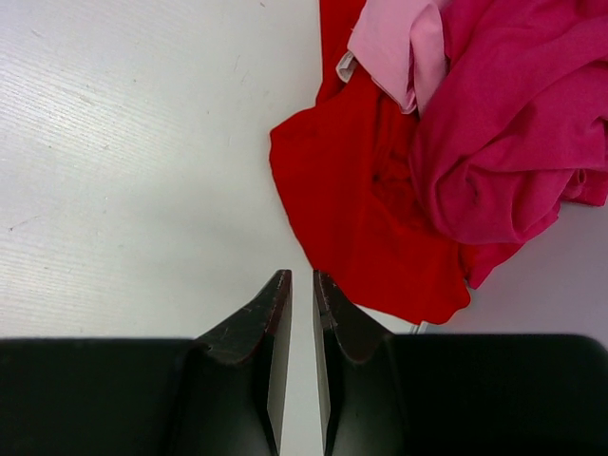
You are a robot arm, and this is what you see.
In this wrist-cam shot, is the magenta-pink t-shirt at (513, 133) on the left or the right side of the fingers? right
Find the distance between the red t-shirt at (375, 209) and the camera. Measure in inches. Digits only. 13.2
Relative to the TCP, is the red t-shirt at (375, 209) off to the right? Yes.
